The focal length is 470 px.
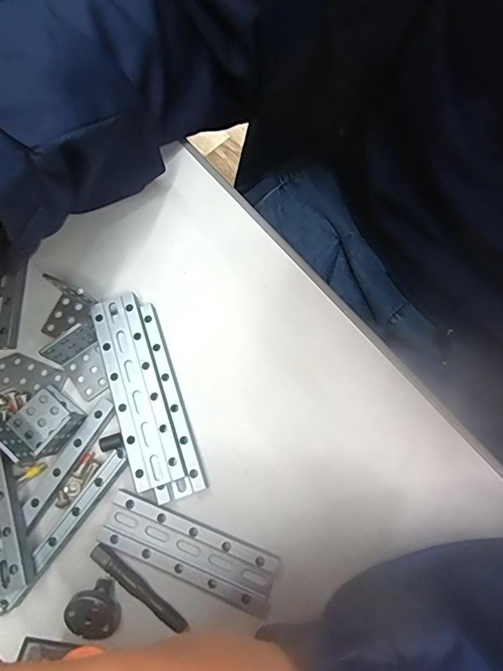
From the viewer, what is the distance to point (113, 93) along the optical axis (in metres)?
0.201

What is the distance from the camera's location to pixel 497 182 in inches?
9.50

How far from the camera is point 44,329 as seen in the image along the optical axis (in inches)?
9.70

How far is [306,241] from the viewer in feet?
1.362

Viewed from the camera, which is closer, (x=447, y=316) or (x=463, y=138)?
(x=463, y=138)

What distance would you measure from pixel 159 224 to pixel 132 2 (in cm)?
10.4

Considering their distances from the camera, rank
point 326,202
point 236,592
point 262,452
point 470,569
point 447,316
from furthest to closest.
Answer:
point 326,202 > point 447,316 > point 262,452 > point 236,592 > point 470,569

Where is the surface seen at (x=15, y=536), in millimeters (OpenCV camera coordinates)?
(-104, 88, 205)

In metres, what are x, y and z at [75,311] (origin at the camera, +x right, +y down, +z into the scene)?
(-0.094, -0.013, 0.249)

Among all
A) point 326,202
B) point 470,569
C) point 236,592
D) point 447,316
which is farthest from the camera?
point 326,202

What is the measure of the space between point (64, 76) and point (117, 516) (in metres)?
0.189

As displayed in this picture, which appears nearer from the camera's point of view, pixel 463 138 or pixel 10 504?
pixel 10 504

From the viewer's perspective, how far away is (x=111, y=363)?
22.9cm

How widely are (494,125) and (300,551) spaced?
22.1 centimetres

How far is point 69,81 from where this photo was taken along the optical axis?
0.610ft

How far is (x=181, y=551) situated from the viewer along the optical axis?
0.686 ft

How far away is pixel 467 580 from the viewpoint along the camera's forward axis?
15.8cm

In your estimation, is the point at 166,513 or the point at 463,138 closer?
the point at 166,513

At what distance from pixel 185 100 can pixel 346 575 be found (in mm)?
257

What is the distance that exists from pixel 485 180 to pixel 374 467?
6.39 inches

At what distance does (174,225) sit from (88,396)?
10.4 cm

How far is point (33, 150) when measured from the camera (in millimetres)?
172

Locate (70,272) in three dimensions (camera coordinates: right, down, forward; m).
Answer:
(-0.098, -0.034, 0.254)
